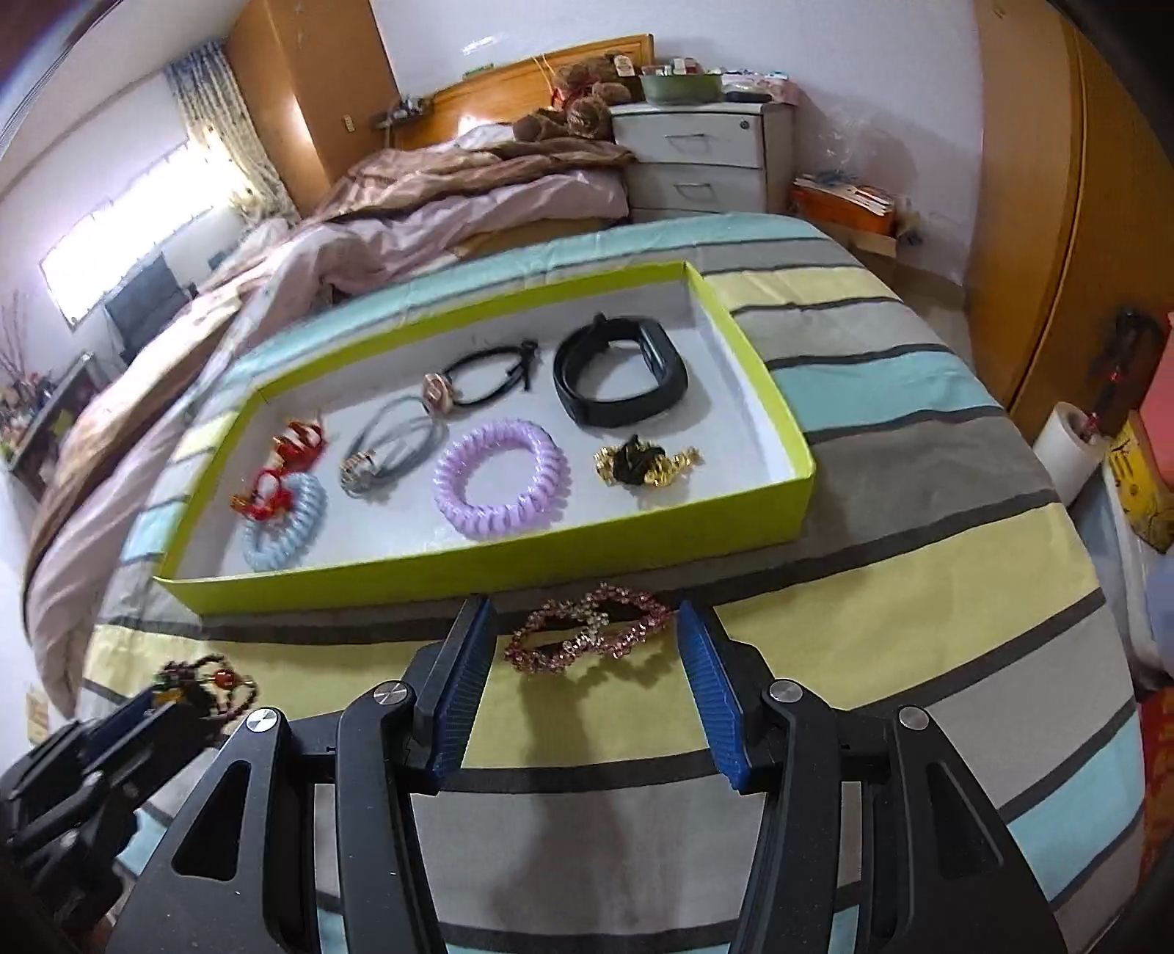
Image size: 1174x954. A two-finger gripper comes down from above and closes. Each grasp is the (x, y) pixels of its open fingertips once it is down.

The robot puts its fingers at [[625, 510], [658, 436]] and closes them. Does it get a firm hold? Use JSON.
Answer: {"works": true}

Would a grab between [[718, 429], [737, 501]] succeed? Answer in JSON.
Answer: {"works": false, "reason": "misses"}

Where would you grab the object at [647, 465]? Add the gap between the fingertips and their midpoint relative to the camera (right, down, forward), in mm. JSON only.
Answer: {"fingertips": [[646, 434], [652, 517]], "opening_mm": 39, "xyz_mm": [24, -7, 161]}

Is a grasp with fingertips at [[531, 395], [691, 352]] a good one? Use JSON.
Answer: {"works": true}

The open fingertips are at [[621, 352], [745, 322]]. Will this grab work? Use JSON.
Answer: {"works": false, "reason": "blocked"}

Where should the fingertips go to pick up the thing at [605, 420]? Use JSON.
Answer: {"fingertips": [[542, 407], [679, 346]]}

